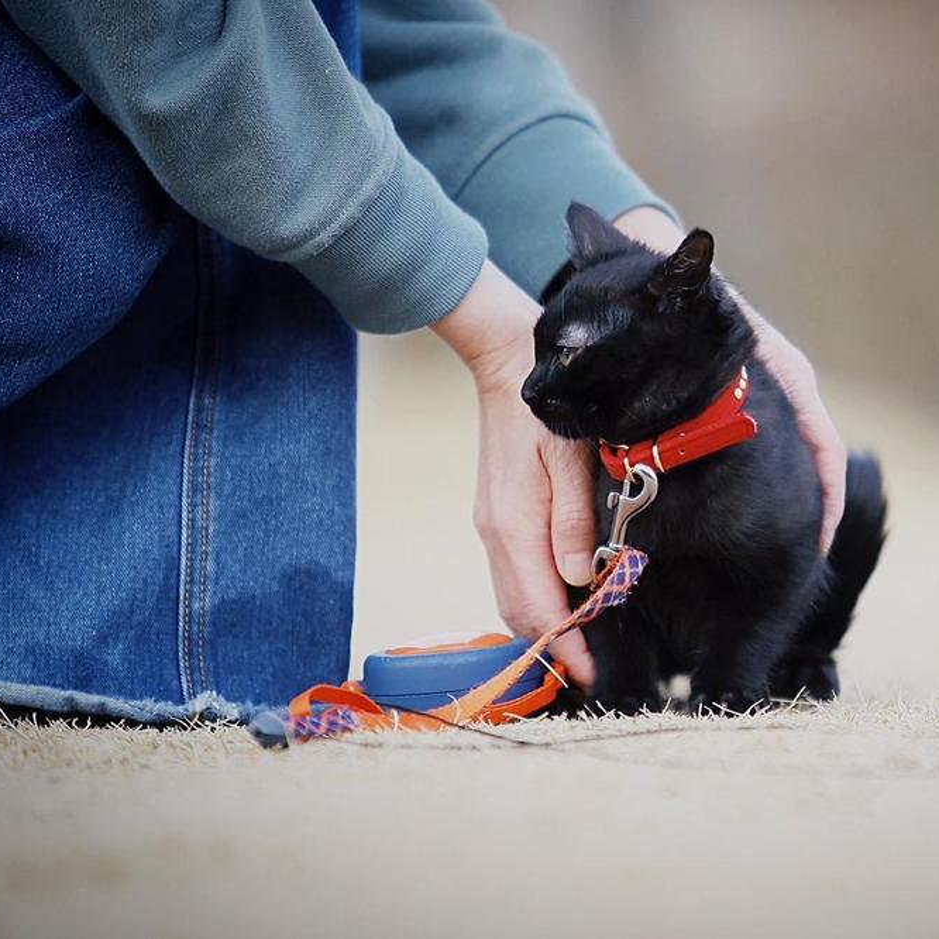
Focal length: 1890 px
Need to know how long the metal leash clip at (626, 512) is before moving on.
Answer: 50 mm
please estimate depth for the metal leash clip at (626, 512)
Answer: 812 mm
